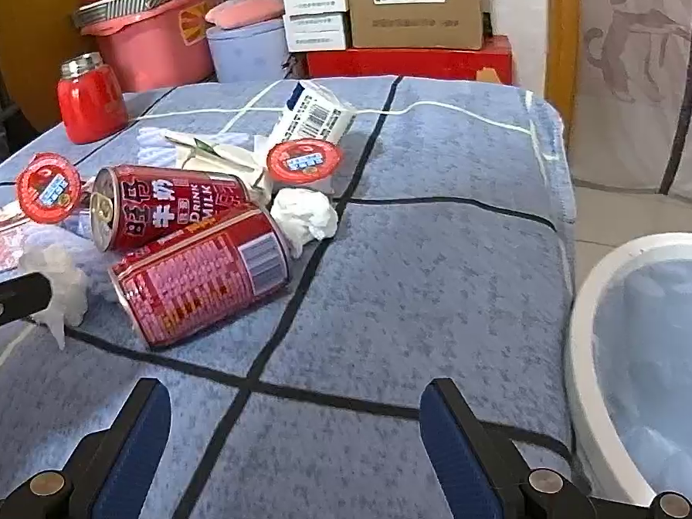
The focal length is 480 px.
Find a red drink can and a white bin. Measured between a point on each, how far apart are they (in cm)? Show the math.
Red drink can: pixel (224, 263), depth ≈ 22.9 cm
White bin: pixel (670, 378), depth ≈ 26.4 cm
Difference in the image plane ≈ 32.7 cm
Depth difference = 26.4 - 22.9 = 3.5 cm
Straight-line distance = sqrt(difference in the image plane^2 + depth difference^2) = sqrt(32.7^2 + 3.5^2) = 32.9 cm
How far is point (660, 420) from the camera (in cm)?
27.1
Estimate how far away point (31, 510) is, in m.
0.064
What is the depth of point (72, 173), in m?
0.293
